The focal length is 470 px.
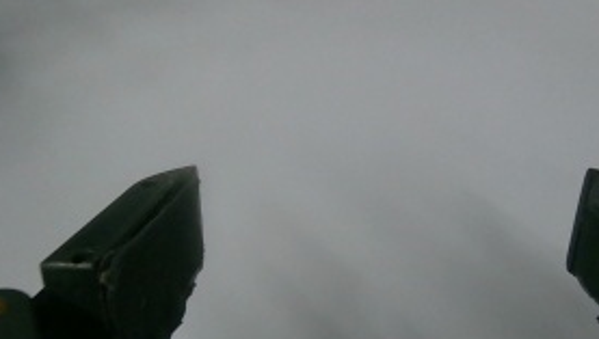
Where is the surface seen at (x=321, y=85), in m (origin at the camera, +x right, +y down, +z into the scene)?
(0.011, -0.042, 0.236)

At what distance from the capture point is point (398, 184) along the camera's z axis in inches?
7.54

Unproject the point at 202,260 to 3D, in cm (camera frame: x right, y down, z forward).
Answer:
(-1.9, 1.8, 9.4)

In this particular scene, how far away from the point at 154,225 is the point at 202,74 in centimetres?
19.3

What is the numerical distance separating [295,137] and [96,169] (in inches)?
3.74

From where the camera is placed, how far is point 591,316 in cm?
14.5

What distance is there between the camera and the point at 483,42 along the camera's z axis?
9.23 inches

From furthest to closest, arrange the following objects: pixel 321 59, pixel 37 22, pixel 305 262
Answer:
pixel 37 22 → pixel 321 59 → pixel 305 262

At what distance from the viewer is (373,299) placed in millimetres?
164

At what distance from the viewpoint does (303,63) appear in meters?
0.249

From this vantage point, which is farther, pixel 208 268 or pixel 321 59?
pixel 321 59

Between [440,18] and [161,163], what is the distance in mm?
164

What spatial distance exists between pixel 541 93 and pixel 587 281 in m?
0.145

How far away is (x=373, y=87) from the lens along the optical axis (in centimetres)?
22.9

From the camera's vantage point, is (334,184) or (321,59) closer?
(334,184)

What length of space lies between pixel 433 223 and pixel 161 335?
12.4 cm

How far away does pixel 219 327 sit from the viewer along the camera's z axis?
0.170m

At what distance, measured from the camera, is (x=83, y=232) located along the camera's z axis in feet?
0.242

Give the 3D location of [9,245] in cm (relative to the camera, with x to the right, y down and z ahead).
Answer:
(-12.4, 3.3, 21.1)

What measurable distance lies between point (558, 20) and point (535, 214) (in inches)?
4.84

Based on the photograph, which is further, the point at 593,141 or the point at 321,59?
the point at 321,59

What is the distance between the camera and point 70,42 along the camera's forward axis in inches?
11.83

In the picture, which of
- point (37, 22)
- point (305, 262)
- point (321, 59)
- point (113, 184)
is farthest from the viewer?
point (37, 22)
